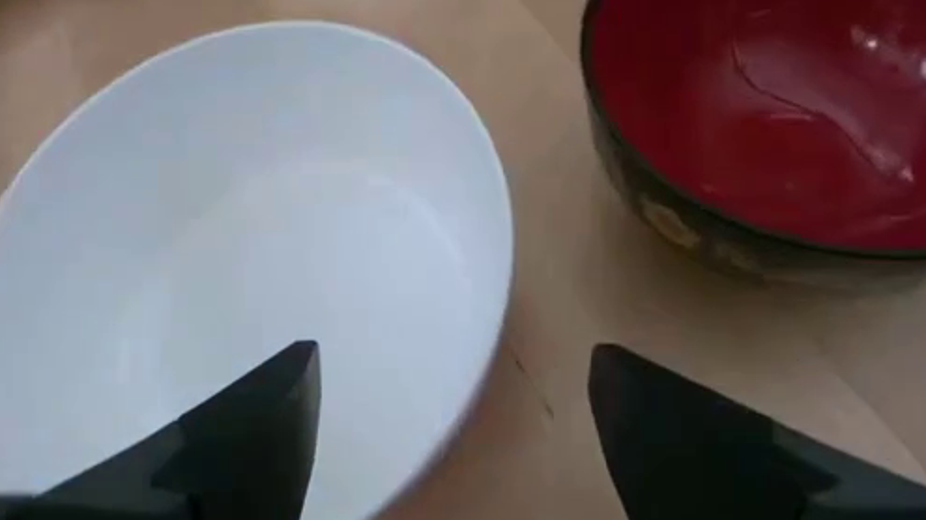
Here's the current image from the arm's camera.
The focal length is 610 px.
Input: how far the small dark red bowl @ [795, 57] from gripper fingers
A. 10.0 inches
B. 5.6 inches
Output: B
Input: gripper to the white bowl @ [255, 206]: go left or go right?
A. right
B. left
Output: B
